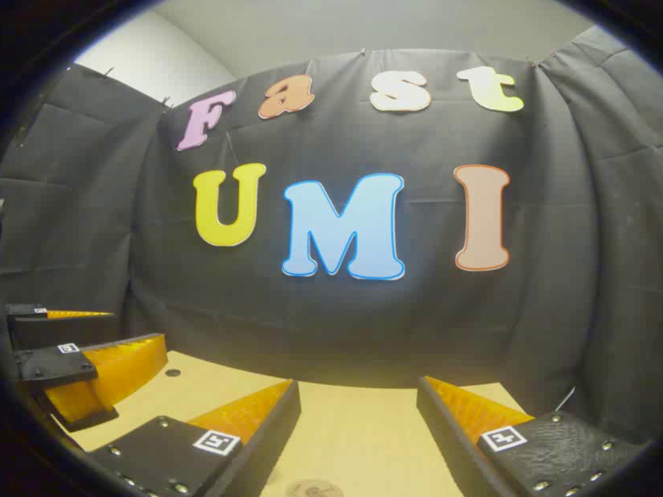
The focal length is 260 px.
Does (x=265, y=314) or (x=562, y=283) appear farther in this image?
(x=265, y=314)

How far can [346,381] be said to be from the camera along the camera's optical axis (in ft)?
2.171

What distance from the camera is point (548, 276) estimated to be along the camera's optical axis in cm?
49.6

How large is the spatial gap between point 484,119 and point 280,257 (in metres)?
0.716

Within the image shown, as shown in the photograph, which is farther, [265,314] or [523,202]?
[265,314]

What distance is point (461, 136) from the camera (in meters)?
0.569

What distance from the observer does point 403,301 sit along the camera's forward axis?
0.617m

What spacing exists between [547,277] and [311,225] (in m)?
0.635

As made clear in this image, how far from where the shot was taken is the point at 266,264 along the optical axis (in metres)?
0.727

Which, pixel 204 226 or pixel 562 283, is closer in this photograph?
pixel 562 283

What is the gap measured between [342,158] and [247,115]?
405 millimetres

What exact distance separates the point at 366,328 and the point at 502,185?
548mm

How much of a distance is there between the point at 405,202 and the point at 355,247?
0.177 m

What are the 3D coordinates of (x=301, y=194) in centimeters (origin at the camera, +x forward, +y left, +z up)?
(68.6, 8.0, 16.5)

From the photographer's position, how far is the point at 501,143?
52.7cm

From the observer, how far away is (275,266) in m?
0.719

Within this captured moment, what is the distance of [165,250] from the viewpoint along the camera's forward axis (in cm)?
84.7

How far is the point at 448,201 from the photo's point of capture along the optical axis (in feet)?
1.919

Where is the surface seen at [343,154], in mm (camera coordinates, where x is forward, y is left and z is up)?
(664, -27, 286)

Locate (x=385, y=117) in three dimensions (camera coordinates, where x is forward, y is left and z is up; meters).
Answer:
(0.631, -0.137, 0.415)

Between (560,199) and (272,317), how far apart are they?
2.932 feet
